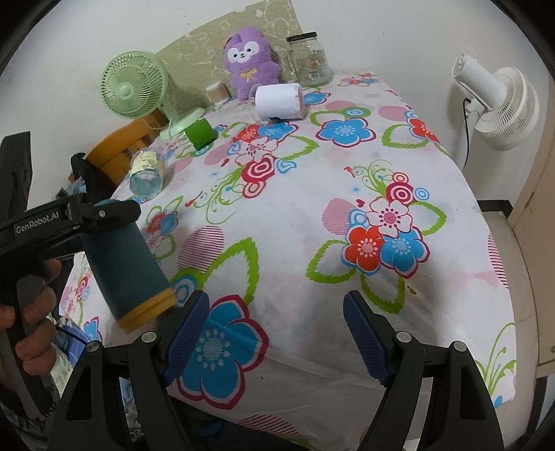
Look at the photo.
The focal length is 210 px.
From where this photo was taken, how far away is pixel column 207, row 145?

The depth is 37.3 cm.

How far back from the lens is pixel column 396, row 254?

That's 13.9 cm.

Which is the more faraway one, pixel column 340, row 263 or pixel column 285, row 151?

I think pixel column 285, row 151.

Quick one: depth of pixel column 213, row 308?

Looks like 16.4 cm.

What depth does the camera see pixel column 382, row 341 at?

Roughly 6.9 cm.

